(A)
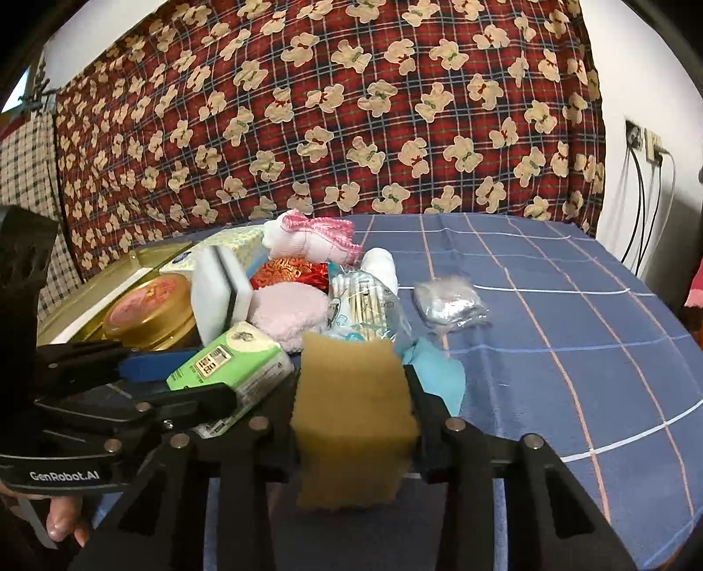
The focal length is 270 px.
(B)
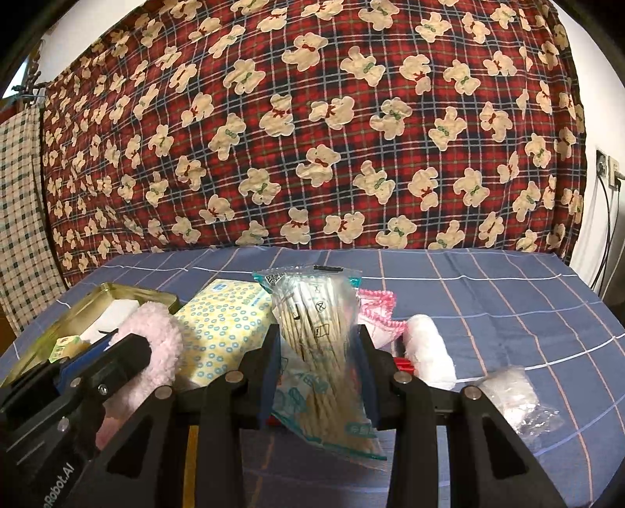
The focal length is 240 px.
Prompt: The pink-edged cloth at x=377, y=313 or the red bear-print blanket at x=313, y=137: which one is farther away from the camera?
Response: the red bear-print blanket

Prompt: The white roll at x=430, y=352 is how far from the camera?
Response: 17.1 cm

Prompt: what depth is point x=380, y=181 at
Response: 38.3 cm

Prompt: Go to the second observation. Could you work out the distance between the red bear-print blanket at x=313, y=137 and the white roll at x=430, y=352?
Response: 34.8 cm

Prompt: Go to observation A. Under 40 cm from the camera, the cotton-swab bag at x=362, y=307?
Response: yes

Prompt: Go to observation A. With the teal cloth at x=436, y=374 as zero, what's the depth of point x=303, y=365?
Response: -3.0 cm

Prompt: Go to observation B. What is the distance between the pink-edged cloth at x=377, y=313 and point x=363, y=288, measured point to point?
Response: 13.3 cm

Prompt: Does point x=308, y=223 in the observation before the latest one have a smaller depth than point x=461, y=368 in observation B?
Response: no

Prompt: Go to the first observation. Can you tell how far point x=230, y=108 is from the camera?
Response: 39.9 cm

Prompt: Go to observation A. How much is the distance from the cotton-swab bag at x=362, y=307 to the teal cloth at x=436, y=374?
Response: 6.5 cm

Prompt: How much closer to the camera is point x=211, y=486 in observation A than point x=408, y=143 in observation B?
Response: 23.5 cm

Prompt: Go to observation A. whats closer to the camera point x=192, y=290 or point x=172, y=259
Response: point x=192, y=290

